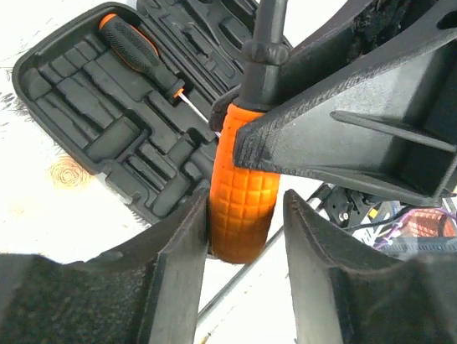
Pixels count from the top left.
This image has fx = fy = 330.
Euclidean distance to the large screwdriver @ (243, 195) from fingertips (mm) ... 31
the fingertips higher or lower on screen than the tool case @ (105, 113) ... lower
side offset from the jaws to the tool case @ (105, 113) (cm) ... left by 12.8
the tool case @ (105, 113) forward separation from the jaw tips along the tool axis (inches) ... 5.2
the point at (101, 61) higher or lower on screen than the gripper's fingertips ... higher
